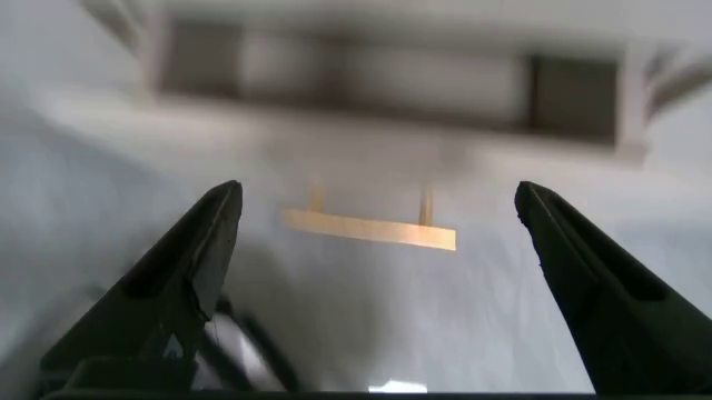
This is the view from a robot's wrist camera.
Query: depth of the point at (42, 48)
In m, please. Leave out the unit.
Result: 0.29
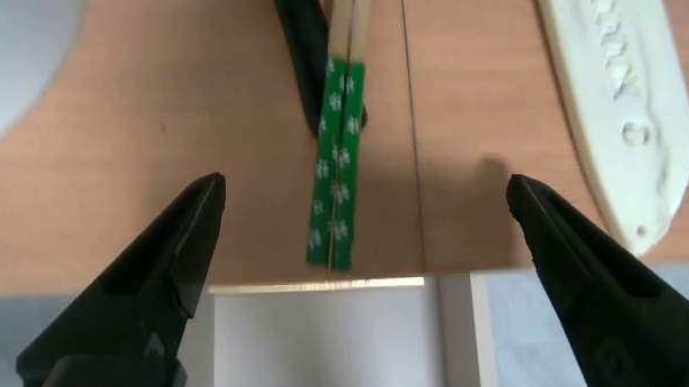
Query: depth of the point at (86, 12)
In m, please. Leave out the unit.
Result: 0.17
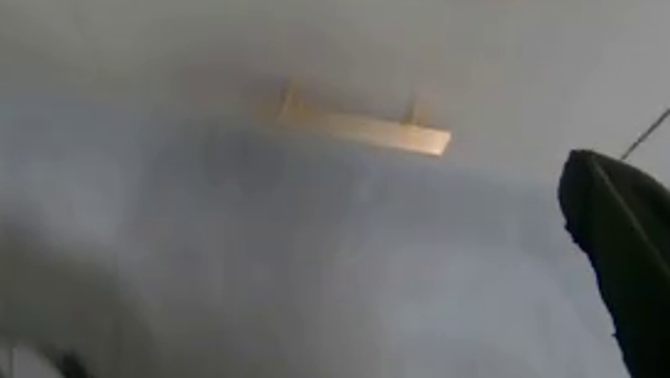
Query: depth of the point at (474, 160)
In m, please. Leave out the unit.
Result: 0.74
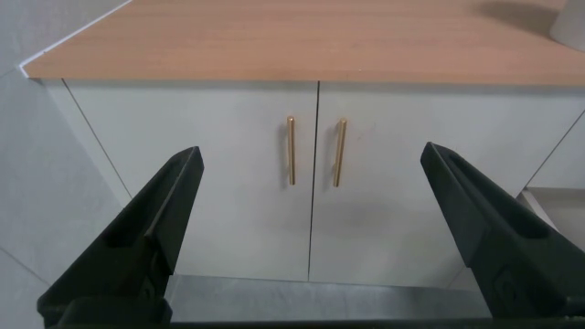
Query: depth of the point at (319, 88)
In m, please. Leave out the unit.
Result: 0.44
